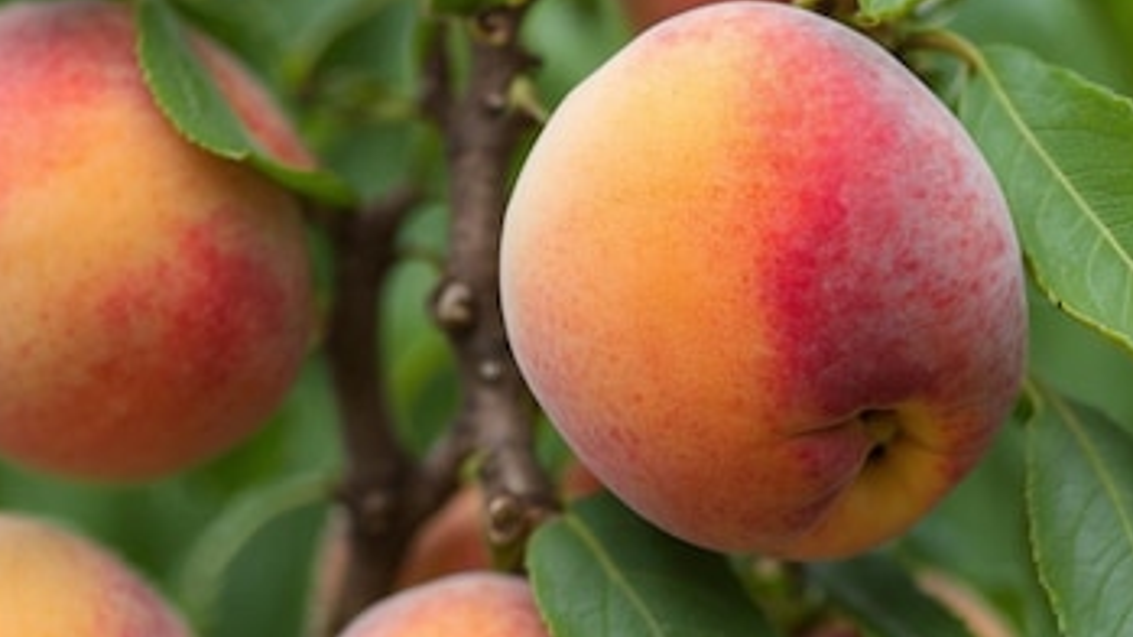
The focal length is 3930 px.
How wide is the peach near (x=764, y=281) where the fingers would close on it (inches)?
3 inches
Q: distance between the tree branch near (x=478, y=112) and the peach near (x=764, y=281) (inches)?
3 inches
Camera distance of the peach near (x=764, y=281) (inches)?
19 inches
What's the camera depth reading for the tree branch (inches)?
21 inches
